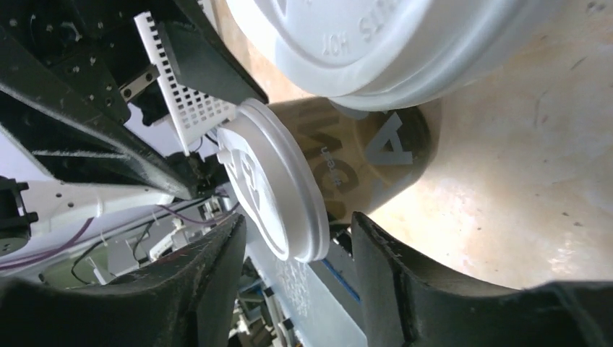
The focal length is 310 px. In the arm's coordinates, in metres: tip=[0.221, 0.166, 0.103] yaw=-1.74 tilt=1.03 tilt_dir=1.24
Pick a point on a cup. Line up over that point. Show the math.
Cup: pixel (361, 159)
Where the gripper would land: (417, 164)
Error right in the picture ≈ 0.003 m
Error up in the picture ≈ 0.025 m
Picture right, in the arm's axes = (cos(yaw), sin(yaw)) = (cos(-1.74), sin(-1.74)) = (-0.168, -0.986)
Picture up, in the arm's axes = (-sin(yaw), cos(yaw)) = (0.986, -0.168)
Move = error right × picture right + error up × picture up = 0.003 × (-0.168, -0.986) + 0.025 × (0.986, -0.168) = (0.024, -0.007) m
Target = tip + move = (0.221, 0.166) + (0.024, -0.007) = (0.245, 0.159) m
Distance to move = √(0.024² + (-0.007)²) = 0.025 m
Lined up to begin with (within 0.02 m)? 0.025 ≥ 0.02, so no
